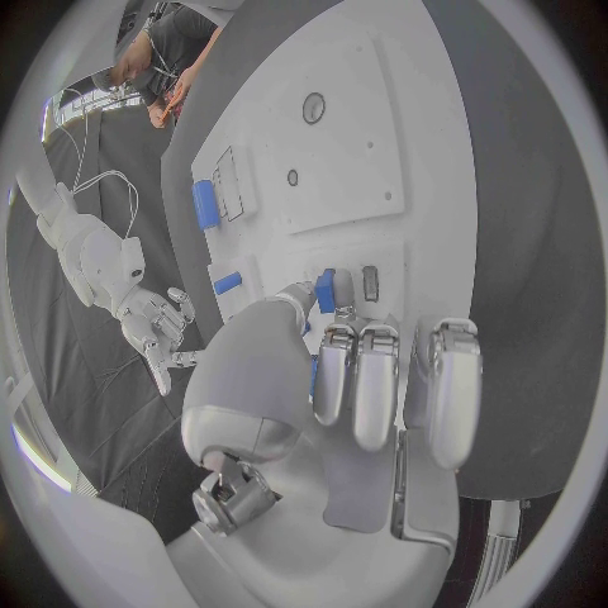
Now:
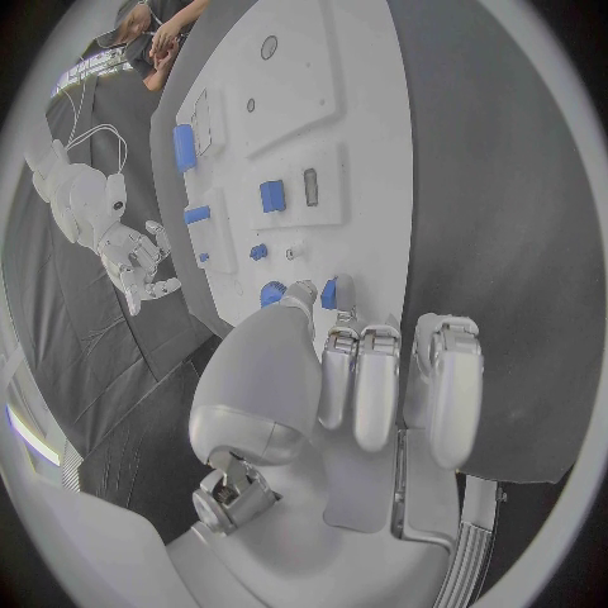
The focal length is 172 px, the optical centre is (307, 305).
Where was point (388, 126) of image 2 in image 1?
[454, 229]
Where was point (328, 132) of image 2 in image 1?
[390, 225]
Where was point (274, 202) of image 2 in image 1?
[331, 298]
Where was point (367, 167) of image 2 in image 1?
[431, 270]
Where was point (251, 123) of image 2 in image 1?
[293, 198]
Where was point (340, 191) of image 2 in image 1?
[403, 294]
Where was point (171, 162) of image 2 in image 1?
[188, 212]
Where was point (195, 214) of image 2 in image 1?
[225, 284]
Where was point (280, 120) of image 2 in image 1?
[334, 204]
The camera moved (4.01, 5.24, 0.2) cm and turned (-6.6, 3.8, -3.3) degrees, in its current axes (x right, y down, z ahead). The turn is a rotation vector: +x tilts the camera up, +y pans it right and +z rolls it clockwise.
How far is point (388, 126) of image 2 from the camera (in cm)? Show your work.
Same point in image 1: (454, 229)
Lens distortion: too large to triangulate
Depth by eye ≈ 8.5 cm
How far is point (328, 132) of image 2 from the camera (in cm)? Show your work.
Same point in image 1: (390, 225)
Lens distortion: too large to triangulate
Depth by eye ≈ 10.8 cm
